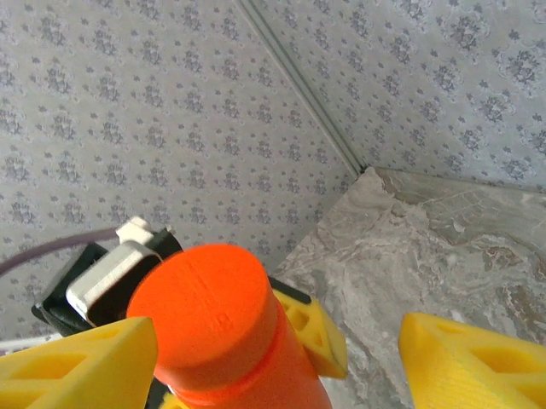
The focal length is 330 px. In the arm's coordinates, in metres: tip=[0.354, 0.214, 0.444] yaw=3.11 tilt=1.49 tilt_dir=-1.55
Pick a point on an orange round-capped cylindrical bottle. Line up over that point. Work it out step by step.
Orange round-capped cylindrical bottle: at (232, 354)
Spot straight below the gripper: below the picture
Error right in the picture ≈ -0.017 m
Error up in the picture ≈ 0.000 m
Picture right, in the arm's axes = (cos(yaw), sin(yaw)) = (cos(3.11), sin(3.11)) = (-1.000, 0.032)
Picture up, in the arm's axes = (-sin(yaw), cos(yaw)) = (-0.032, -1.000)
Move = error right * picture right + error up * picture up = -0.017 * (-1.000, 0.032) + 0.000 * (-0.032, -1.000) = (0.017, -0.001) m
Target = tip + move = (0.354, 0.214) + (0.017, -0.001) = (0.371, 0.213) m
Length of the move = sqrt(0.017^2 + (-0.001)^2) = 0.017 m
Lined up before moving (within 0.02 m)? 0.017 < 0.02, so yes
